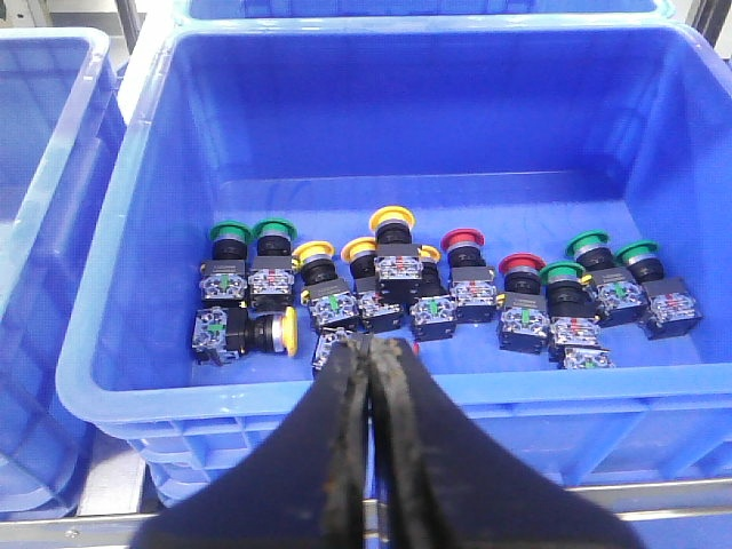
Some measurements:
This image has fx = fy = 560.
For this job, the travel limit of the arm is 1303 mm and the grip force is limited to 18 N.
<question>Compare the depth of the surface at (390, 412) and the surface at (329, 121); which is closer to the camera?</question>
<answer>surface at (390, 412)</answer>
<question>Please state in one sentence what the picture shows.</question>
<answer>The picture shows a robot gripper positioned over a blue plastic crate containing push-button switches with coloured caps.</answer>
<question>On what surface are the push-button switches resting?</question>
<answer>The floor of a blue plastic crate</answer>
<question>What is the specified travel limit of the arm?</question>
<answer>1303 mm</answer>
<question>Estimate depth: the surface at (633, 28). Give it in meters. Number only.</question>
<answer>0.459</answer>
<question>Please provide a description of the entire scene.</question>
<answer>A blue plastic crate holds a number of push-button switches with green, yellow and red caps, each attached to a dark block. Parts of other blue crates are visible beside and behind it. A dark, blurred gripper extends into the view from the bottom edge.</answer>
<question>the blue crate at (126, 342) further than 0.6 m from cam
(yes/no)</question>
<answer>no</answer>
